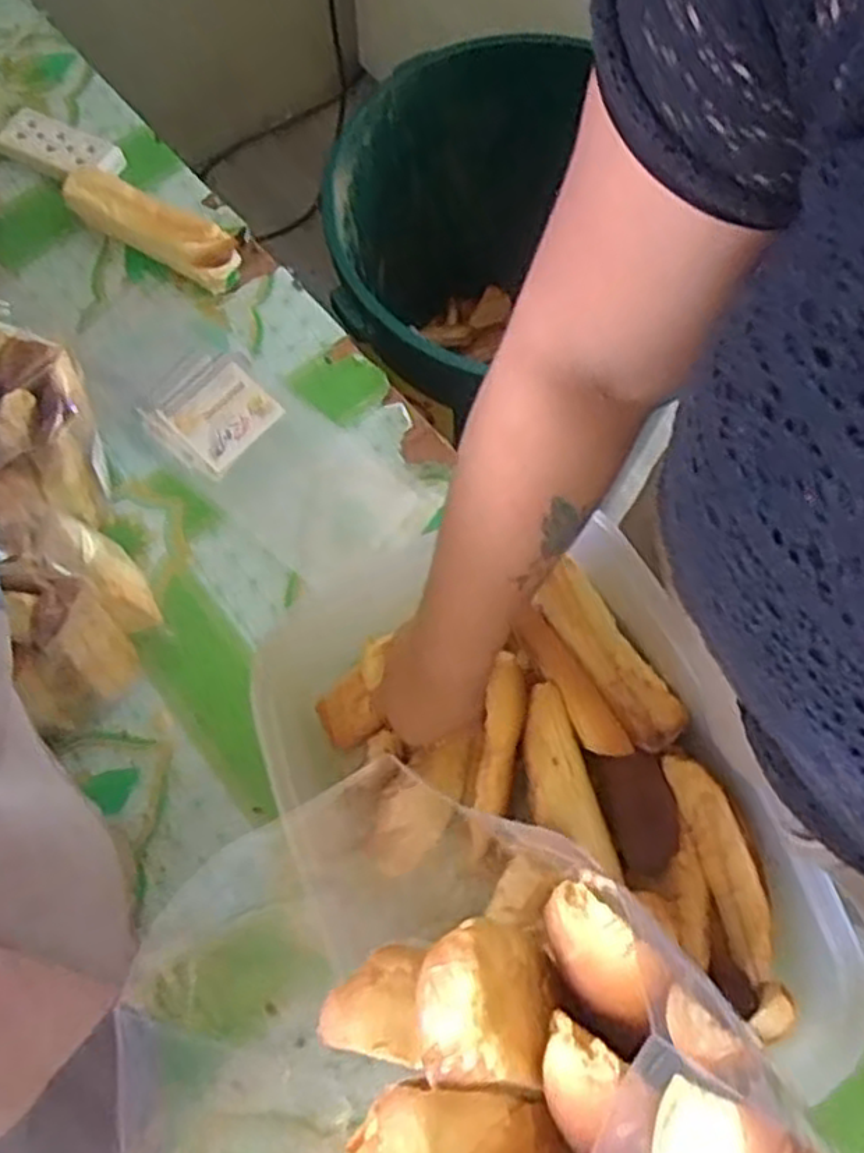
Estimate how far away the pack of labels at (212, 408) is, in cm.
70.4
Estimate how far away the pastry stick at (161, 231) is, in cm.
73.7
